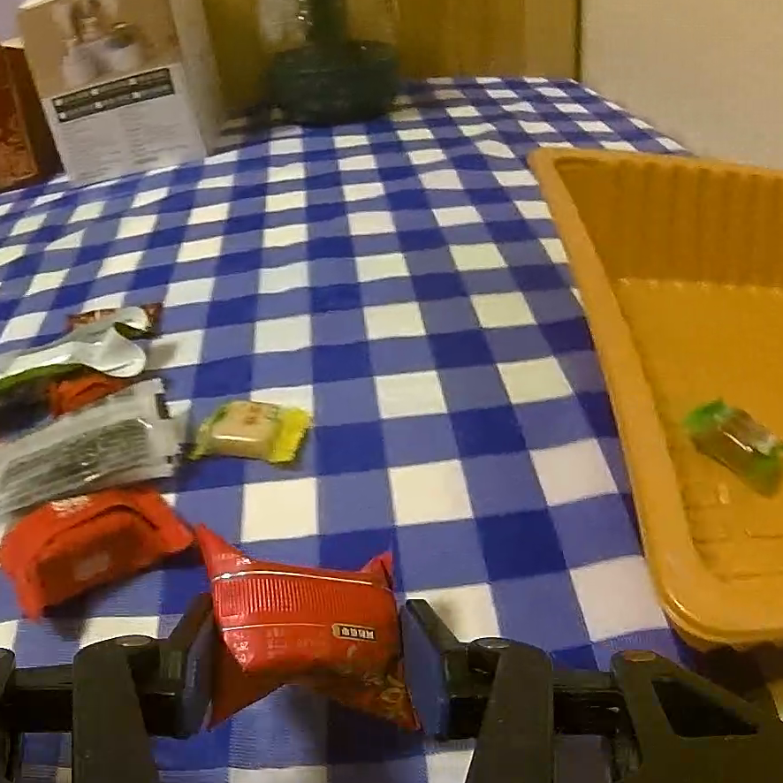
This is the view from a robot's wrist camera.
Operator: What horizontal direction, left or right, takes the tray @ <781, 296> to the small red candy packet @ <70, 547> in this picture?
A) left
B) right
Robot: A
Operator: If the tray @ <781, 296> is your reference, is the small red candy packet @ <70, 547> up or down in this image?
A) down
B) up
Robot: A
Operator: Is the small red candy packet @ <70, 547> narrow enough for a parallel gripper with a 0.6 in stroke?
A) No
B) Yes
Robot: A
